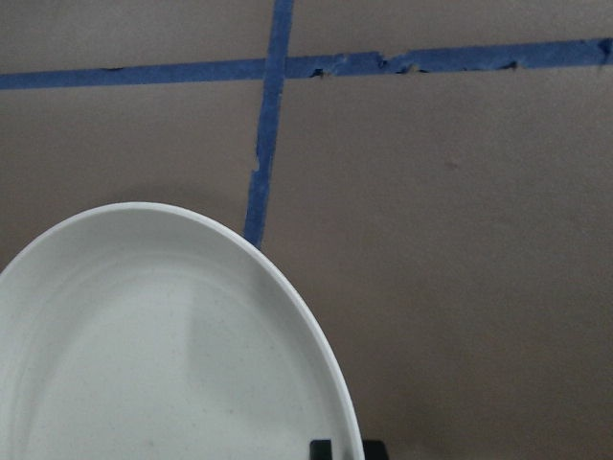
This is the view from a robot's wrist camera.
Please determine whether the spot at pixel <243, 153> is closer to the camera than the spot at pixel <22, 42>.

Yes.

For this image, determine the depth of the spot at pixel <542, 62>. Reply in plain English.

Maybe 16.0 cm.

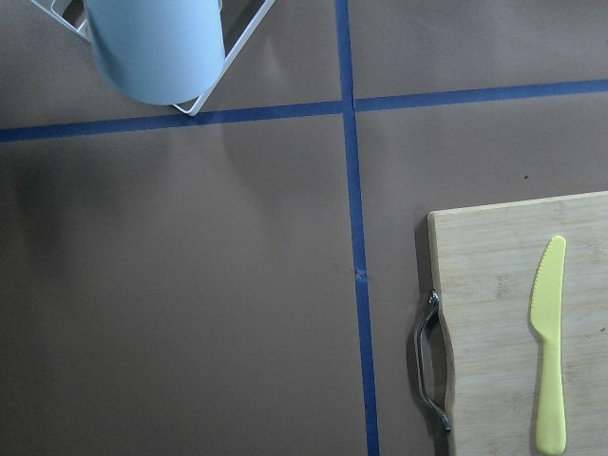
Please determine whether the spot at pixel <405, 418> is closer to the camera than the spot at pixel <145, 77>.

No.

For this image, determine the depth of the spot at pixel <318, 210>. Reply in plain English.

Maybe 34.8 cm.

